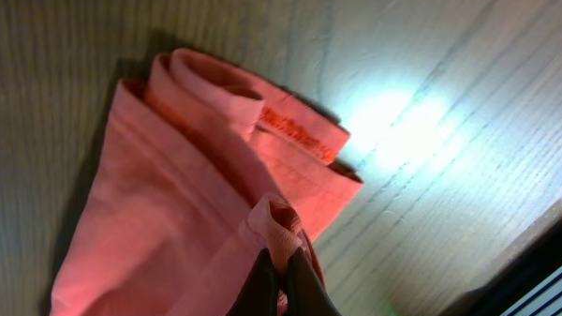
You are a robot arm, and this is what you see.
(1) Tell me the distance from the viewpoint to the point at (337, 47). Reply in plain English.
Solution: Somewhere near 5.6 inches.
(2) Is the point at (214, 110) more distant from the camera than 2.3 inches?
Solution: Yes
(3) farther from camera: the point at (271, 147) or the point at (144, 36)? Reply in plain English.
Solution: That would be the point at (271, 147).
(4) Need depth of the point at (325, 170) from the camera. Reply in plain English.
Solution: Maybe 6.5 inches.
